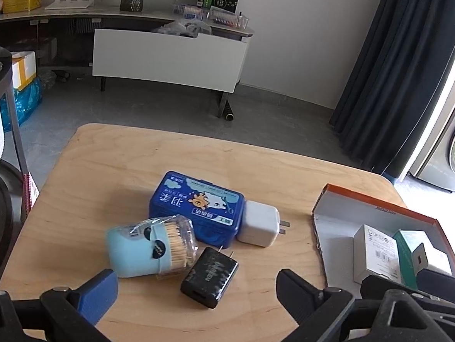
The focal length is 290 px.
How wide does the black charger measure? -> 0.030 meters
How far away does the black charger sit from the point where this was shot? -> 0.209 meters
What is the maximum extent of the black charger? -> 0.043 meters
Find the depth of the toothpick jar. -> 0.196 meters
